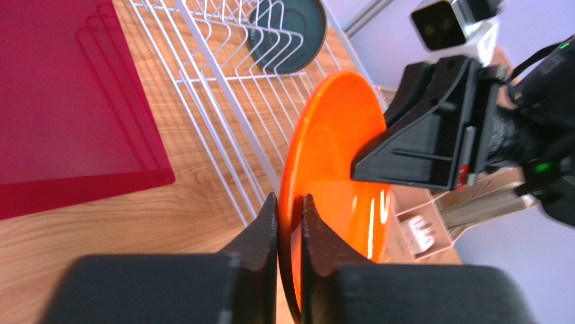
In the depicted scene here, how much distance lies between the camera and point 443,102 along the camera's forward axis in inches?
8.09

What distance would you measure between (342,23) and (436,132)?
0.704m

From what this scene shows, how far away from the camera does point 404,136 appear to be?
0.206 metres

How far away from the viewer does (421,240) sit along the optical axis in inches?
19.71

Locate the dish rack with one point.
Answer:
(223,101)

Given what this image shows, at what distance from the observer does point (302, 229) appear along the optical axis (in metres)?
0.097

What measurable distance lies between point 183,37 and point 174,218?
10.34 inches

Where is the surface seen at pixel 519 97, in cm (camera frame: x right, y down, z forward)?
(19.4, -5.7, 24.5)

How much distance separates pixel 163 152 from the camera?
1.058ft

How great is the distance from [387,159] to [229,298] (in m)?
0.188

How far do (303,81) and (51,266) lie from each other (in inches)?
18.68

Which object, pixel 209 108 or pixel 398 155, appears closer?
pixel 398 155

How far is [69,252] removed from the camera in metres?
0.235

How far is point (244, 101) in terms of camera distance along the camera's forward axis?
43.9cm

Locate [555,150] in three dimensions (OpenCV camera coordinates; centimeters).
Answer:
(23.2, -1.2, 25.3)

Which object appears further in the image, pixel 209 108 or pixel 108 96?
pixel 209 108

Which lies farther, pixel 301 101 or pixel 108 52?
pixel 301 101

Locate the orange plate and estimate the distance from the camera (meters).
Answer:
(330, 155), 0.181 meters

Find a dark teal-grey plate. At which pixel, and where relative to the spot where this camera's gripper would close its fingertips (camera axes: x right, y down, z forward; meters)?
(311, 28), offset (0.034, -0.238, 0.317)

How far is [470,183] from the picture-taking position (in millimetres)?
215
